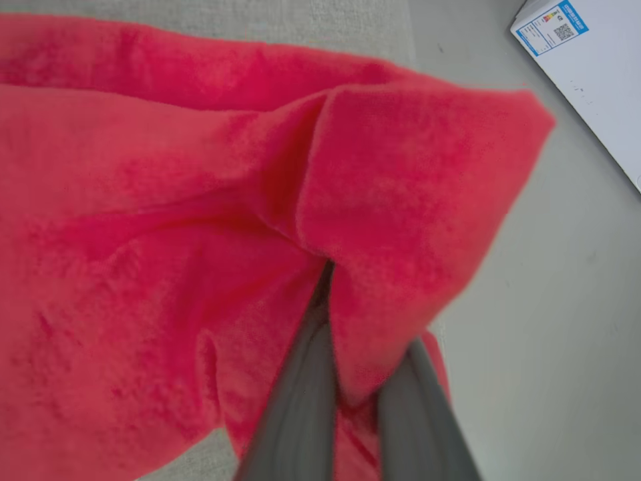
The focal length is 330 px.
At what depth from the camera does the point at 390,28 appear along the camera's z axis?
0.605ft

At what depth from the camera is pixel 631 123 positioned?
22.98 inches

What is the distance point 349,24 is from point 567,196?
66.0cm

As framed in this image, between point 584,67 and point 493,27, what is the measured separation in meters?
0.19

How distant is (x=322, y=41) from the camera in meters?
0.17

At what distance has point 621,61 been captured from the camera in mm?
504

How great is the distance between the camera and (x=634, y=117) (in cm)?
56.8

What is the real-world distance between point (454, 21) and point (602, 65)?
28.3cm

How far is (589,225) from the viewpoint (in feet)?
2.07

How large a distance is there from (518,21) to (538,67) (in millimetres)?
114

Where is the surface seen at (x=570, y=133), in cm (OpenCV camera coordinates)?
(55.3, -23.7, 66.6)

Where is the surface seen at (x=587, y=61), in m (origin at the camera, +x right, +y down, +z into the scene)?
(0.493, -0.332, 0.545)

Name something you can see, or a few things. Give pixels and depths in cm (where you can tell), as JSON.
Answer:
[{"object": "table", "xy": [325, 27], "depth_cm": 16.7}, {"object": "garment", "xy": [124, 234]}, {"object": "blue-edged label", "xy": [551, 27], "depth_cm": 54.0}]

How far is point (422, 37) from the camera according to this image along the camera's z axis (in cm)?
57.4

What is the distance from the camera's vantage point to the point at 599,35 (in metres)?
0.49
